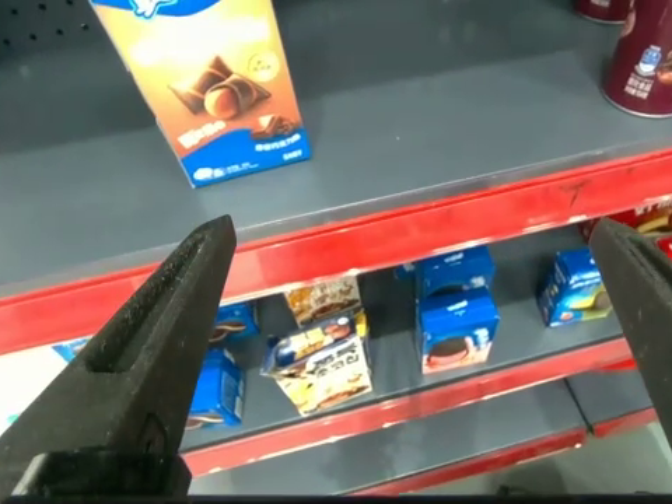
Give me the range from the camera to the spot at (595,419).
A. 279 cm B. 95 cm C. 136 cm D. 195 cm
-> B.
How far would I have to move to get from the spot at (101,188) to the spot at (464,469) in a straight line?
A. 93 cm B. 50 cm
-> A.
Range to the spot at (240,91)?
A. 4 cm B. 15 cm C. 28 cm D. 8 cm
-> C.
